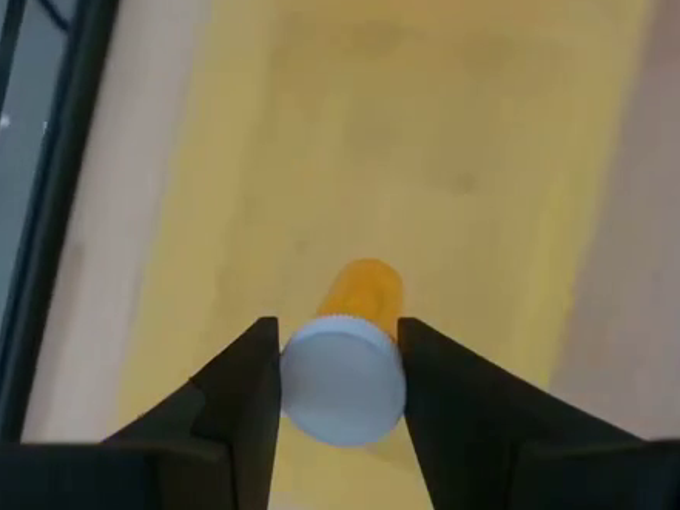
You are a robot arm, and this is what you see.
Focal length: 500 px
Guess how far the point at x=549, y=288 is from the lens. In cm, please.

25.8 cm

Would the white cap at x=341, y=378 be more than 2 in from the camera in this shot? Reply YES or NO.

YES

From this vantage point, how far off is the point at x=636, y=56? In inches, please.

10.0 in

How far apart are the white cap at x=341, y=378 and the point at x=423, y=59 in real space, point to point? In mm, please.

227 mm

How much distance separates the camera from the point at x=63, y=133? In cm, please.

31.0 cm

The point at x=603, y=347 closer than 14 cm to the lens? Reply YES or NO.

NO

